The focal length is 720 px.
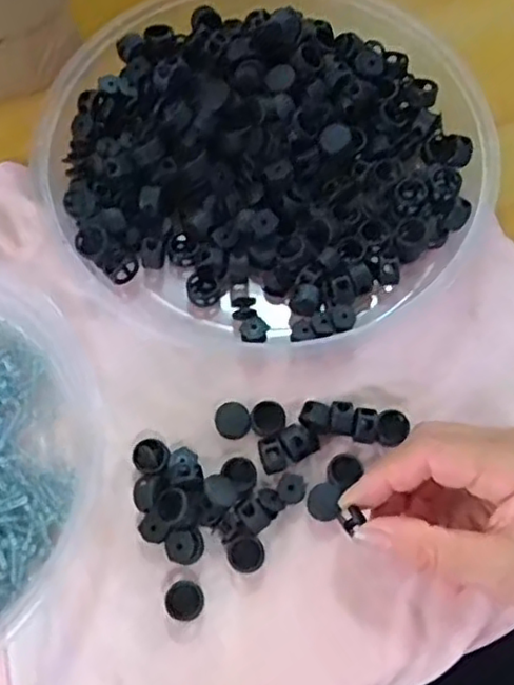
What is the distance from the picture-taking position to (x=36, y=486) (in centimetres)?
33.3

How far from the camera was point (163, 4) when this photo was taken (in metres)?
0.41

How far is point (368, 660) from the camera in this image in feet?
1.03

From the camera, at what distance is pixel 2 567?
0.32m

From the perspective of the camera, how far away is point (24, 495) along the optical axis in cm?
33.0

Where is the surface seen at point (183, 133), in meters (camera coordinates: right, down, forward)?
(-0.038, -0.110, 0.386)

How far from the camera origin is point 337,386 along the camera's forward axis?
358 mm

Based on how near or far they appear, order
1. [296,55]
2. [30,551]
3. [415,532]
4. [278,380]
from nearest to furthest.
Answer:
1. [415,532]
2. [30,551]
3. [278,380]
4. [296,55]

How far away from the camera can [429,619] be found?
0.32 metres

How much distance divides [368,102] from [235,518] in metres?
0.23

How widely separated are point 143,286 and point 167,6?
0.16 m

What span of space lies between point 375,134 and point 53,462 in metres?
0.24

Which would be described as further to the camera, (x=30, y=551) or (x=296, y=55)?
(x=296, y=55)

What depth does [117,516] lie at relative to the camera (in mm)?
336

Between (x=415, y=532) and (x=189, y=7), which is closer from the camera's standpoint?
(x=415, y=532)

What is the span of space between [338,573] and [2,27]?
0.32 metres

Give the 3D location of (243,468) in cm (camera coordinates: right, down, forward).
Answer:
(-0.6, 6.0, 34.0)

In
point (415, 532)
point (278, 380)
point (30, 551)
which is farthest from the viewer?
point (278, 380)

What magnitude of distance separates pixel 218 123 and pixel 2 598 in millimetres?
254

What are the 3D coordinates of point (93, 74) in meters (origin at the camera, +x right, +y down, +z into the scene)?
(-0.090, -0.148, 0.407)

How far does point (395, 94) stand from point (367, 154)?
4.1 cm

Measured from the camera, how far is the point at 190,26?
419mm

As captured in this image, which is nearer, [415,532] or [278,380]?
[415,532]
